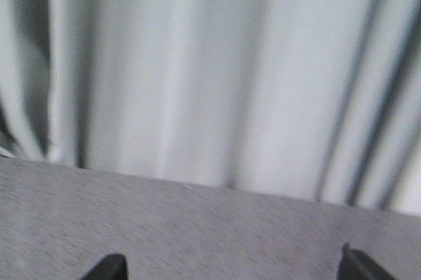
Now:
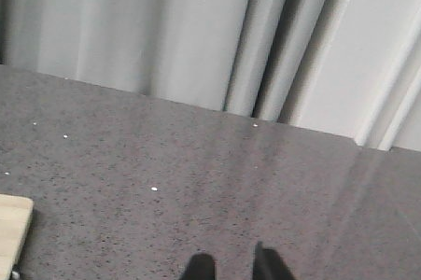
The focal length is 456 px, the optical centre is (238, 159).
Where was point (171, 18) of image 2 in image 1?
[256, 108]
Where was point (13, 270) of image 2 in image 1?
out of view
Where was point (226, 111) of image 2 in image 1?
[319, 201]
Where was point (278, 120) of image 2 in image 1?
[381, 208]
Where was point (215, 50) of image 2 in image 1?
[306, 139]
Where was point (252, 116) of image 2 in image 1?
[349, 201]
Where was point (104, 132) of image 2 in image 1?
[189, 250]
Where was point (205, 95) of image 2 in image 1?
[297, 185]
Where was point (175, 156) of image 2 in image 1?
[270, 277]
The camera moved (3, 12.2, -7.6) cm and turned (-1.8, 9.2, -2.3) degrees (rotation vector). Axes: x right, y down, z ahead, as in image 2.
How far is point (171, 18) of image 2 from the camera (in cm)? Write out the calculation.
In image 1: (256, 108)
Lens distortion: small
With the camera's turn undone = (256, 108) rotated by (1.8, -9.2, 2.3) degrees = (185, 92)
Shift in y = 92 − 18 = 74 px
Pixels from centre = 92 − 159 = -67 px
Depth = (focal length × move down − pixels from centre × move ahead) / shift = (456 × 12.2 − (-67) × (-7.6)) / 74 = (5563.2 − 509.2) / 74 = 5054 / 74 = 68.3 cm
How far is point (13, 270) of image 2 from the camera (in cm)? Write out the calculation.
In image 1: out of view, so can't triangulate
Estimated depth ≈ 36.5 cm
